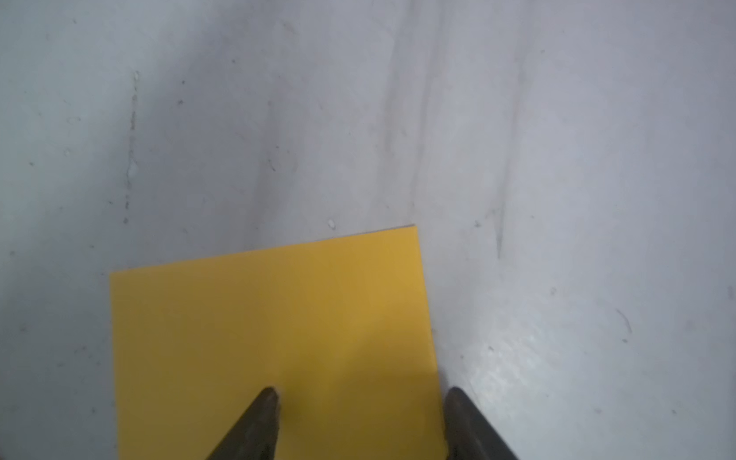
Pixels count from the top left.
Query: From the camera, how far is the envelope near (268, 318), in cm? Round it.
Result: About 10 cm
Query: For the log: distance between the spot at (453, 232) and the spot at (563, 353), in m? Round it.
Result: About 0.05 m
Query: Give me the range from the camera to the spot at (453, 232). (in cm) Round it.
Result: About 10 cm
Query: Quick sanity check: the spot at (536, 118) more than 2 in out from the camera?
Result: Yes
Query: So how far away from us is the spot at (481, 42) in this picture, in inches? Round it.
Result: About 4 in
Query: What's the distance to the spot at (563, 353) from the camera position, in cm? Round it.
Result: About 10 cm
